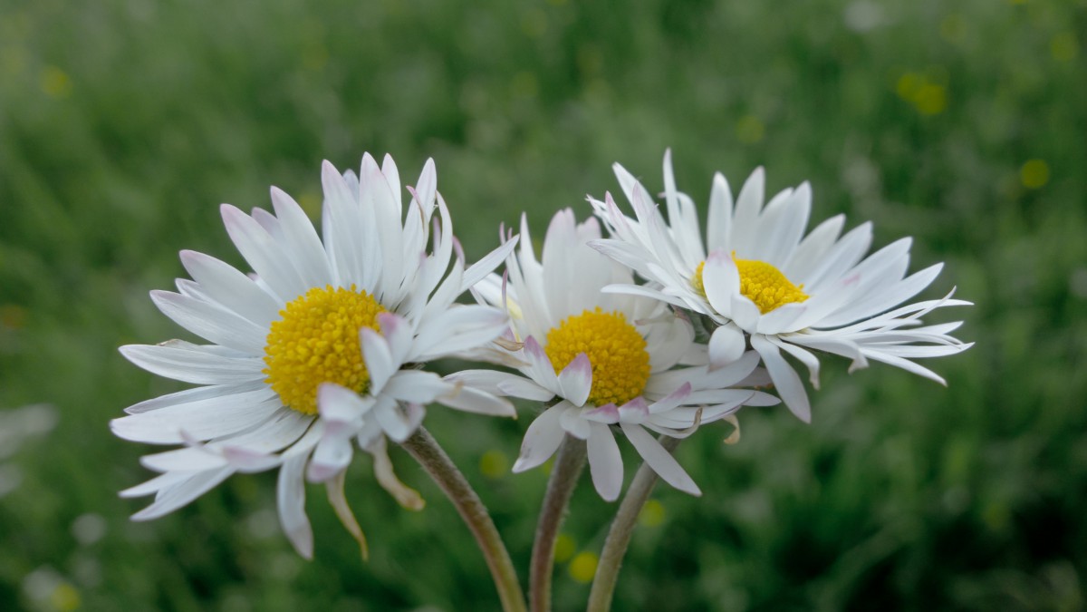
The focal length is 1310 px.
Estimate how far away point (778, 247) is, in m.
0.089
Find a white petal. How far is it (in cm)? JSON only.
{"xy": [199, 420], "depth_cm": 7.3}
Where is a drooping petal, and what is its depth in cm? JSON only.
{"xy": [604, 461], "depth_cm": 7.3}
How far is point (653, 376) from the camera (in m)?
0.080
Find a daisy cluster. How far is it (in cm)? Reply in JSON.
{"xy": [528, 324], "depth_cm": 8.1}
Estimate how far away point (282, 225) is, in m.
0.079
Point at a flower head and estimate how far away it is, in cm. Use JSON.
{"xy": [313, 344], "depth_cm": 7.4}
